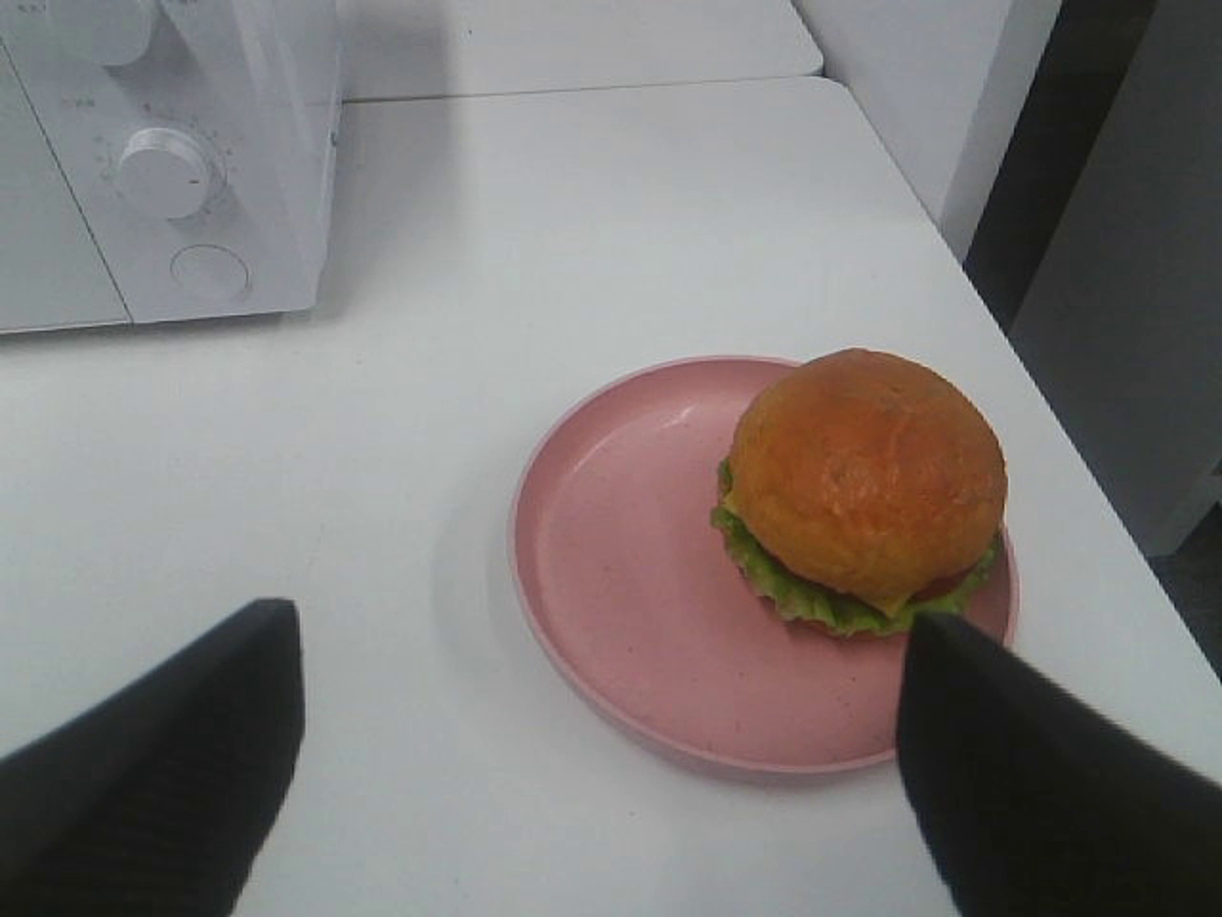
How wide should I open the fingers to get around the burger at x=863, y=488? 10.2 cm.
Camera distance of the pink plate at x=631, y=595? 38.3 cm.
Give the depth of the burger at x=863, y=488 relative to the camera. 31.4 cm.
